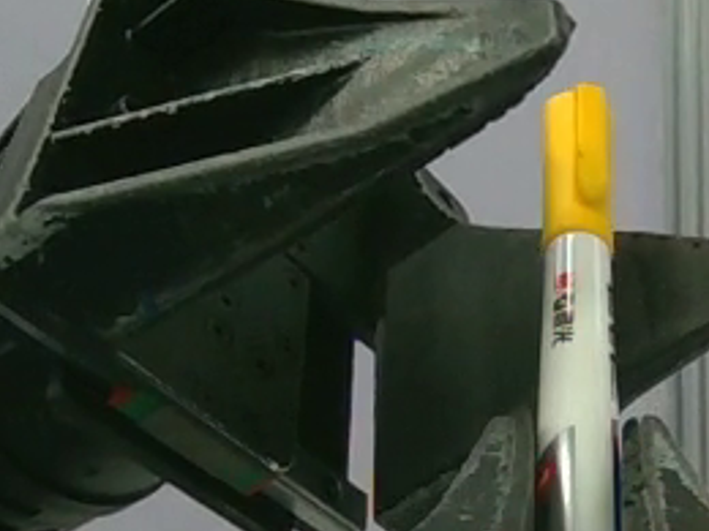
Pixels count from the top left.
For the spot at <151, 518> versus the spot at <1, 456>, the deeper object is the spot at <151, 518>.
Depth-wise, of the spot at <238, 50> and the spot at <380, 85>, the nearer is the spot at <380, 85>.
Measured in 3D, the distance from the spot at <530, 480> to the spot at <263, 102> is 8 cm.
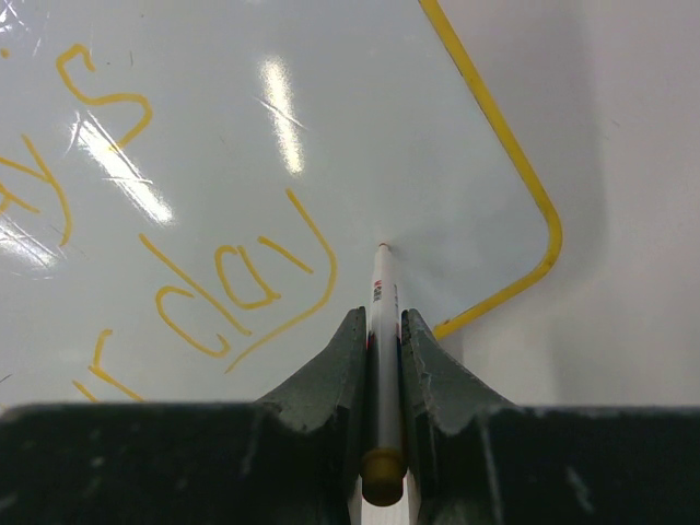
For the spot at <224, 336> versus the spot at <334, 108>, the deeper object is the spot at <224, 336>.
Depth-wise, of the spot at <491, 324> and the spot at <289, 400>, the nearer is the spot at <289, 400>.
Measured in 3D, the distance from the spot at <193, 369> to the spot at <334, 108> is 15 cm.
